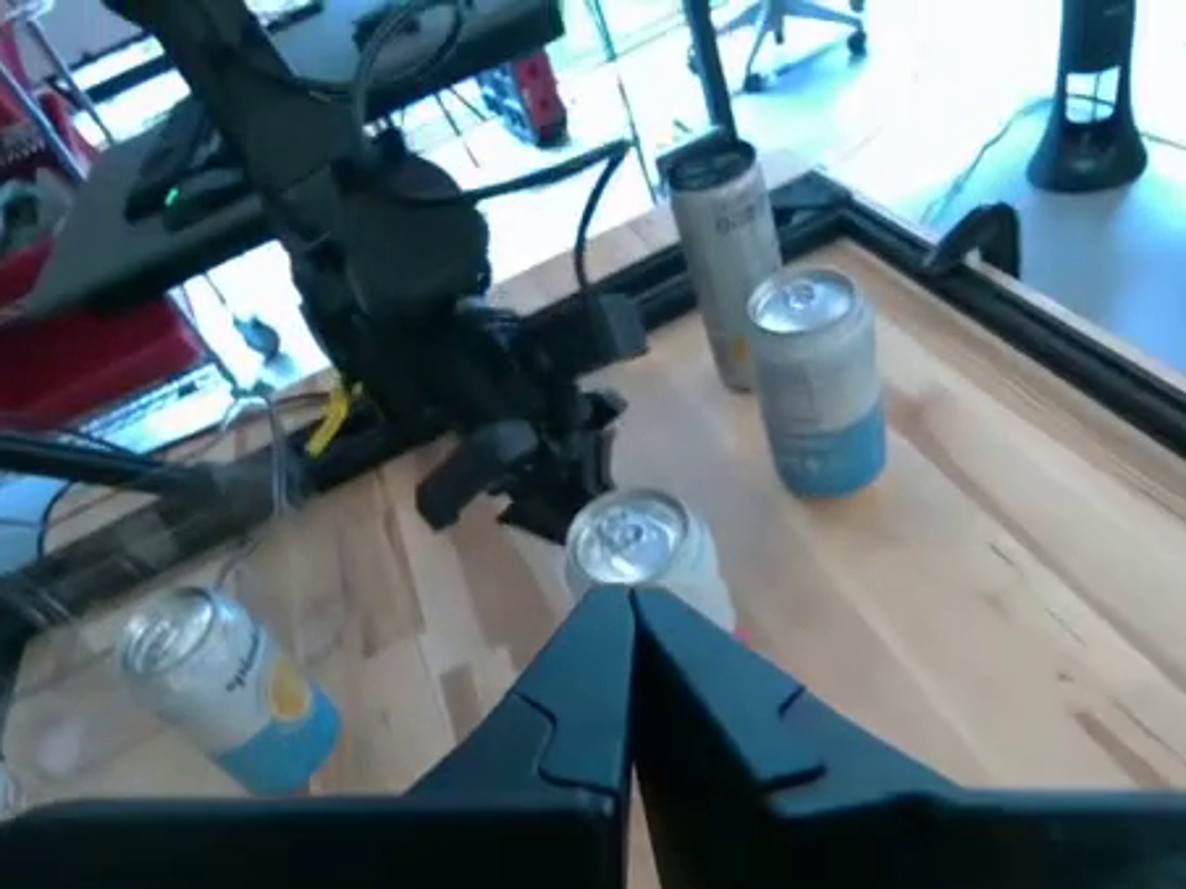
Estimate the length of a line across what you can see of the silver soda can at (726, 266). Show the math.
Actual span ≈ 5.3 cm
Endpoints: (690, 275), (777, 255)
Span in pixels = √((777 - 690)² + (275 - 255)²) = 89 px
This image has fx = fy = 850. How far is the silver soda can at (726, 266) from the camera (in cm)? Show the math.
Distance = focal length × actual span / span in pixels = 850 × 5.3 / 89 = 50.6 cm
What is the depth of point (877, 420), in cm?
46.7
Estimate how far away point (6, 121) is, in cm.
186.6
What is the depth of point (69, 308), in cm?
102.9
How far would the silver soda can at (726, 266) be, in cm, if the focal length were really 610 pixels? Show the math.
Distance = focal length × actual span / span in pixels = 610 × 5.3 / 89 = 36.3 cm
